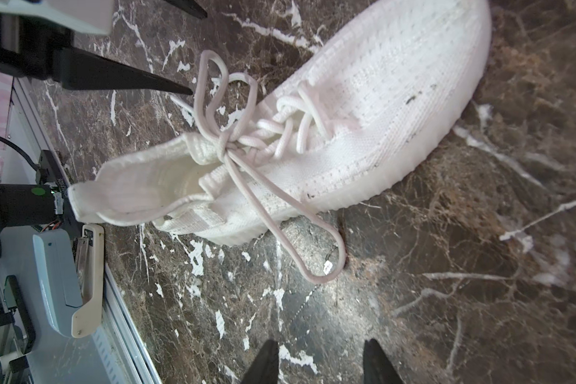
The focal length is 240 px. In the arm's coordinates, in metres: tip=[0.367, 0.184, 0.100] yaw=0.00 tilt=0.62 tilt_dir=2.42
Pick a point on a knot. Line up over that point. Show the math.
Knot: pixel (224, 141)
Where the gripper would land: (377, 281)
Offset right in the picture ≈ -0.073 m
Offset up in the picture ≈ 0.087 m
Picture right, in the arm's axes = (cos(yaw), sin(yaw)) = (cos(0.00), sin(0.00)) = (1.000, 0.000)
Picture up, in the arm's axes = (-sin(yaw), cos(yaw)) = (0.000, 1.000)
Move = offset right × picture right + offset up × picture up = -0.073 × (1.000, 0.000) + 0.087 × (0.000, 1.000) = (-0.073, 0.087) m
Goal = tip + move = (0.367, 0.184) + (-0.073, 0.087) = (0.294, 0.271) m
Distance to move = √((-0.073)² + 0.087²) = 0.114 m
Already lined up (within 0.02 m)? 0.114 ≥ 0.02, so no
